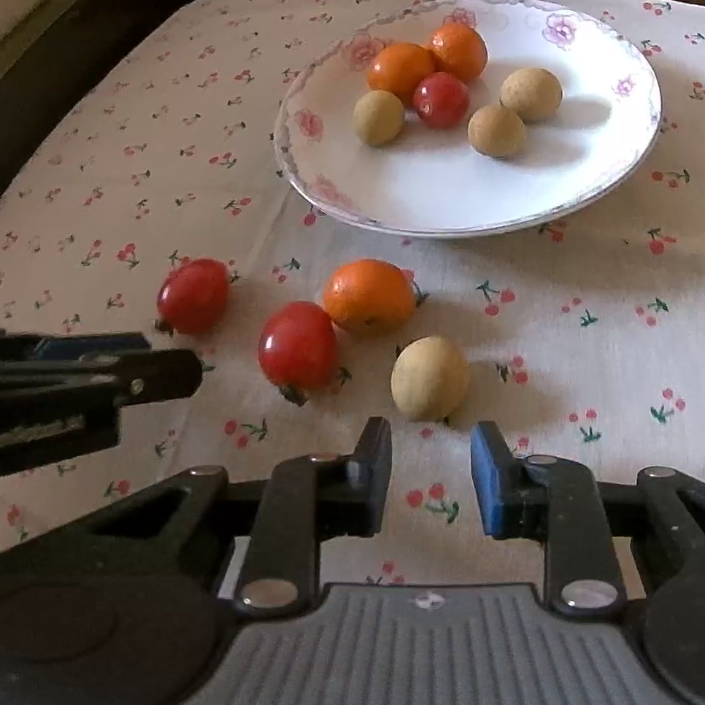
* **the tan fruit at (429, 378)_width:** 2.8 cm.
